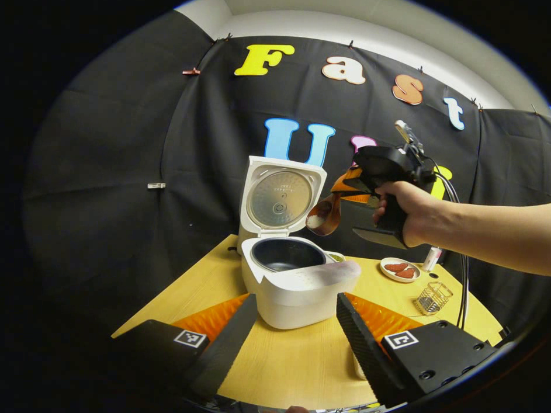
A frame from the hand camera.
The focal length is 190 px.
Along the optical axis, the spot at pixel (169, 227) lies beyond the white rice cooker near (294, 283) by 55.9 centimetres.
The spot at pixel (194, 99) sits 75.9 centimetres from the camera.
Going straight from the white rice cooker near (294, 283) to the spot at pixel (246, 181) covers 29.6 centimetres.
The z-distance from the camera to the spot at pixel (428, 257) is 64.5 centimetres.
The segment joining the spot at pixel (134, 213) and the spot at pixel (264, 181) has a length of 66.6 centimetres.
